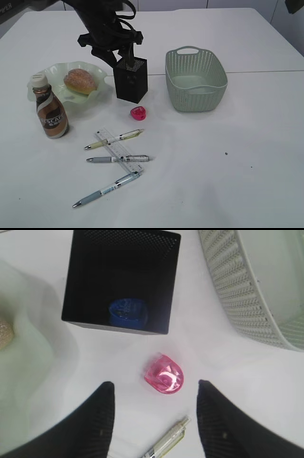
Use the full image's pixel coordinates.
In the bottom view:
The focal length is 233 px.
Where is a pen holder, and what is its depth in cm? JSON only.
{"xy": [121, 280], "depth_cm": 25.4}
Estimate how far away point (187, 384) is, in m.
0.28
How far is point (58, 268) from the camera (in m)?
0.25
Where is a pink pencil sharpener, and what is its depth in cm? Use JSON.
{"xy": [164, 374], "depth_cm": 25.3}
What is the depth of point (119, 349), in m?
0.26
